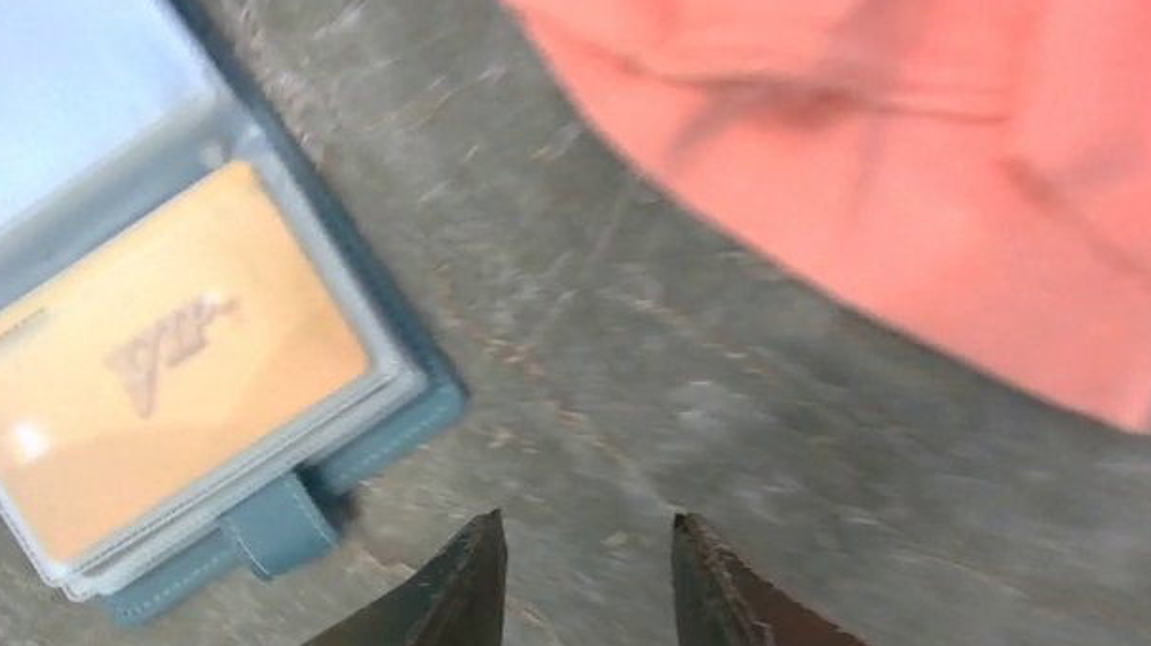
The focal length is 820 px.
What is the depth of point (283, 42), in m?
0.182
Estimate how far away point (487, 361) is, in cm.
20.0
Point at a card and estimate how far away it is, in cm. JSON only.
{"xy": [183, 341], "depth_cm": 18.0}
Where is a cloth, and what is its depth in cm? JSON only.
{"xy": [1017, 154], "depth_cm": 18.6}
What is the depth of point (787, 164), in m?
0.189
